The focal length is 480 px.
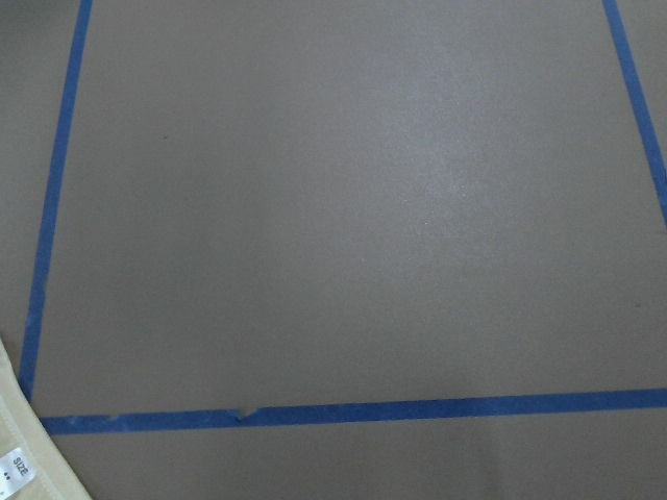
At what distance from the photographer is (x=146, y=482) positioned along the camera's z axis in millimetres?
258

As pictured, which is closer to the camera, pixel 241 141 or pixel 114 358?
pixel 114 358

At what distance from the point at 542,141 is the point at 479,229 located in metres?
0.08

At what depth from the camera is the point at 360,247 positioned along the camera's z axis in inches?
11.84

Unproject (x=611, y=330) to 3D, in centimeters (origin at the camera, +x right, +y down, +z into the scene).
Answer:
(15.9, 4.8, 27.7)

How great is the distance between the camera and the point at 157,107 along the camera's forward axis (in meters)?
0.34

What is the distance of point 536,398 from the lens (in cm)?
26.7

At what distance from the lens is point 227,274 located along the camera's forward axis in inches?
11.76

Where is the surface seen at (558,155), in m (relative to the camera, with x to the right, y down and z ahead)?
(0.146, -0.061, 0.316)

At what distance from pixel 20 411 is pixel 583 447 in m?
0.31

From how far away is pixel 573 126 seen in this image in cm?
32.2

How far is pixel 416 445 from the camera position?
0.860 feet

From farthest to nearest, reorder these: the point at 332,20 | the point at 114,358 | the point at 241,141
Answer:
the point at 332,20 > the point at 241,141 > the point at 114,358

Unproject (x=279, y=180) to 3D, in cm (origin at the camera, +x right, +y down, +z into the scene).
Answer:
(-3.6, -4.5, 31.9)

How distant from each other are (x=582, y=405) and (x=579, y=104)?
198mm

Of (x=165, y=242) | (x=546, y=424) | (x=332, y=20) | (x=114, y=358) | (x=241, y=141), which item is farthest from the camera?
(x=332, y=20)

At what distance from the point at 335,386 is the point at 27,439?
0.551 feet

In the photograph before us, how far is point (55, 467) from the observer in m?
0.25

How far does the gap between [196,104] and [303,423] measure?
227mm

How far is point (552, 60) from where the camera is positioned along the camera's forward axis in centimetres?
34.1

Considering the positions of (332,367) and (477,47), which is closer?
(332,367)

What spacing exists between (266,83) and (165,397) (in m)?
0.22
